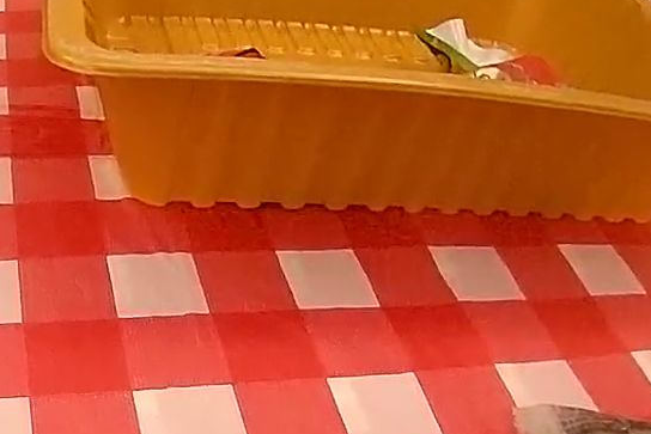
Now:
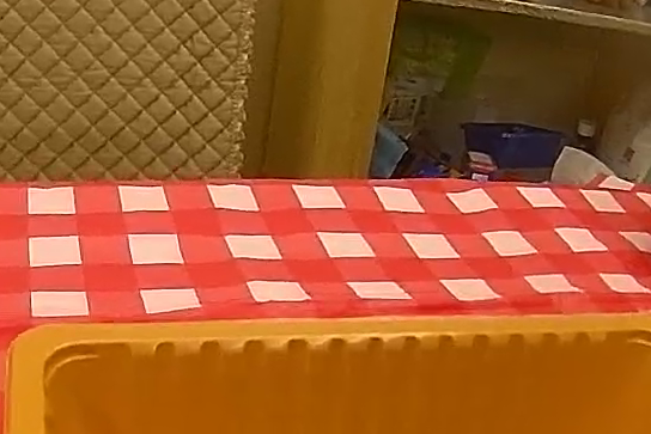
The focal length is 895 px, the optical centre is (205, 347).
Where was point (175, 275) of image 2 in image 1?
out of view
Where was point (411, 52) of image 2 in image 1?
out of view
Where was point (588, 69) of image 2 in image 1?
out of view
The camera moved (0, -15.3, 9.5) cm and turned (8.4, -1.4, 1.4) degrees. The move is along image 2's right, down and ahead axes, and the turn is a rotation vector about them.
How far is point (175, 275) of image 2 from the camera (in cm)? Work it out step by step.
Same point in image 1: out of view, so can't triangulate
Estimated depth ~ 46.1 cm
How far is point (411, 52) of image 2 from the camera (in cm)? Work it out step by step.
Same point in image 1: out of view, so can't triangulate
Estimated depth ~ 130.0 cm
